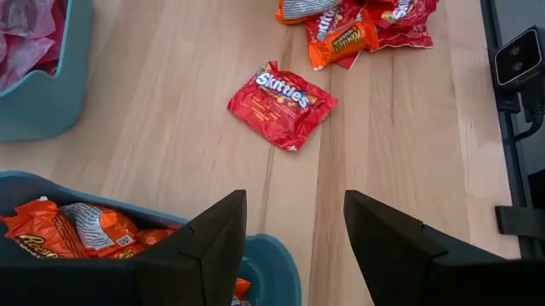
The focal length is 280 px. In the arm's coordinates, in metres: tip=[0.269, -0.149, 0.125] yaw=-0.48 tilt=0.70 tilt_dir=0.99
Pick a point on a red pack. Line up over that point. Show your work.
Red pack: at (281, 104)
Spot straight below the gripper: (273, 231)
Error right in the image ≈ 0.006 m
Error up in the image ≈ 0.117 m
Image right, in the arm's axes = (cos(yaw), sin(yaw)) = (cos(-0.48), sin(-0.48)) = (0.887, -0.462)
Image up, in the arm's axes = (-sin(yaw), cos(yaw)) = (0.462, 0.887)
Move = error right * image right + error up * image up = 0.006 * (0.887, -0.462) + 0.117 * (0.462, 0.887) = (0.059, 0.101) m
Target = tip + move = (0.269, -0.149) + (0.059, 0.101) = (0.328, -0.048) m
Distance to move = sqrt(0.059^2 + 0.101^2) = 0.117 m
Lined up before moving (within 0.02 m)? 0.117 >= 0.02, so no
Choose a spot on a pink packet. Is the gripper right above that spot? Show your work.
Pink packet: at (27, 21)
Spot straight below the gripper: (273, 231)
Error right in the image ≈ -0.236 m
Error up in the image ≈ 0.187 m
Image right, in the arm's axes = (cos(yaw), sin(yaw)) = (cos(-0.48), sin(-0.48)) = (0.887, -0.462)
Image up, in the arm's axes = (-sin(yaw), cos(yaw)) = (0.462, 0.887)
Move = error right * image right + error up * image up = -0.236 * (0.887, -0.462) + 0.187 * (0.462, 0.887) = (-0.123, 0.275) m
Target = tip + move = (0.269, -0.149) + (-0.123, 0.275) = (0.146, 0.126) m
Distance to move = sqrt((-0.123)^2 + 0.275^2) = 0.301 m
Lined up (within 0.02 m)? 0.301 >= 0.02, so no
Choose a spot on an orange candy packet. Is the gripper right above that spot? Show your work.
Orange candy packet: at (43, 232)
Spot straight below the gripper: (273, 231)
Error right in the image ≈ -0.160 m
Error up in the image ≈ -0.006 m
Image right, in the arm's axes = (cos(yaw), sin(yaw)) = (cos(-0.48), sin(-0.48)) = (0.887, -0.462)
Image up, in the arm's axes = (-sin(yaw), cos(yaw)) = (0.462, 0.887)
Move = error right * image right + error up * image up = -0.160 * (0.887, -0.462) + (-0.006) * (0.462, 0.887) = (-0.145, 0.069) m
Target = tip + move = (0.269, -0.149) + (-0.145, 0.069) = (0.124, -0.080) m
Distance to move = sqrt((-0.145)^2 + 0.069^2) = 0.161 m
Lined up (within 0.02 m)? 0.161 >= 0.02, so no
